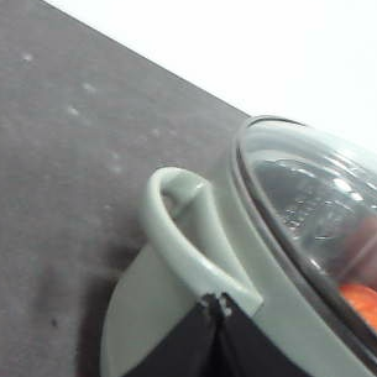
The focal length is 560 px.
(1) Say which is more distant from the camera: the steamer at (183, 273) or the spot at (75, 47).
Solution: The spot at (75, 47).
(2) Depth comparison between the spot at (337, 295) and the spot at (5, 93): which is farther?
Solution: The spot at (5, 93).
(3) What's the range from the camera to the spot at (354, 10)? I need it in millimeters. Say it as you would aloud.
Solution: Seven hundred eighty millimetres.
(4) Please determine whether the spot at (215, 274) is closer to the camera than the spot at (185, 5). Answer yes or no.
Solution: Yes.
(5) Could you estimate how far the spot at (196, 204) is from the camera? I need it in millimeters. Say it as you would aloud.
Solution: Two hundred forty-one millimetres.
